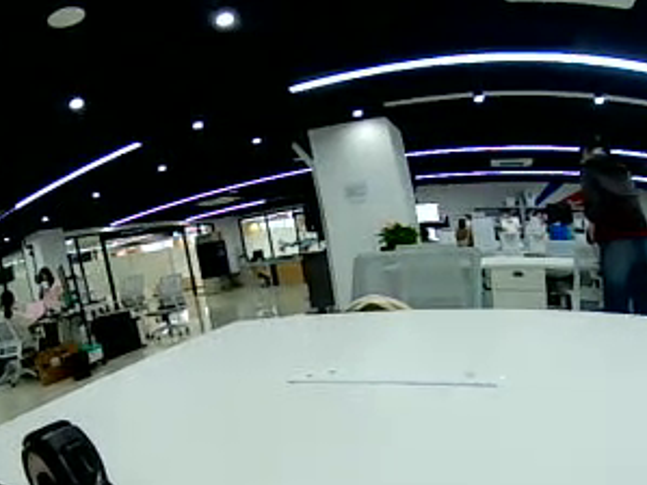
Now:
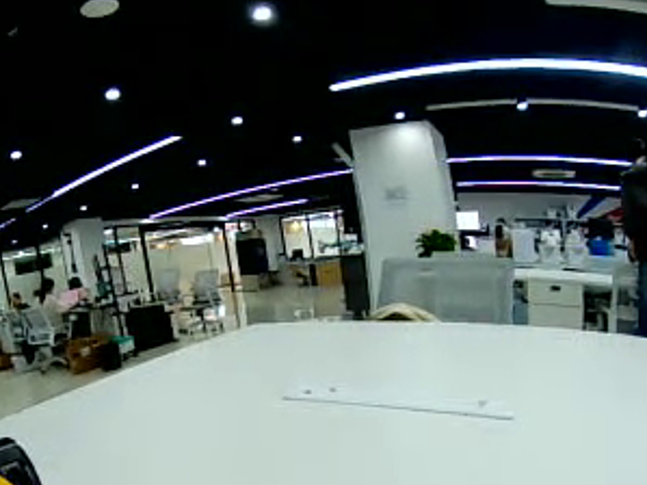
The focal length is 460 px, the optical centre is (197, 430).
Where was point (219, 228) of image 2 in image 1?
[179, 233]
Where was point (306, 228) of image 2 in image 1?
[265, 228]
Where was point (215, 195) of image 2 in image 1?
[175, 200]
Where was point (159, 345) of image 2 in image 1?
[127, 352]
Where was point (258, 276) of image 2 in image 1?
[219, 278]
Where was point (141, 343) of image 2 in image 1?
[110, 350]
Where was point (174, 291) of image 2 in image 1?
[138, 297]
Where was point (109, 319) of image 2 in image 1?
[76, 328]
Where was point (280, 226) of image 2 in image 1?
[239, 228]
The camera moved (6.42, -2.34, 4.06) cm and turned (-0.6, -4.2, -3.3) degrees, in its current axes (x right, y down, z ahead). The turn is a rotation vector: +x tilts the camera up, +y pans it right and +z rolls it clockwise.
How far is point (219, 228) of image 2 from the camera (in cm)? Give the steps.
Same point in image 1: (179, 233)
Lens distortion: too large to triangulate
Depth ≈ 531.3 cm
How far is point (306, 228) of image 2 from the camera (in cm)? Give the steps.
Same point in image 1: (265, 228)
Lens distortion: too large to triangulate
Depth ≈ 527.5 cm
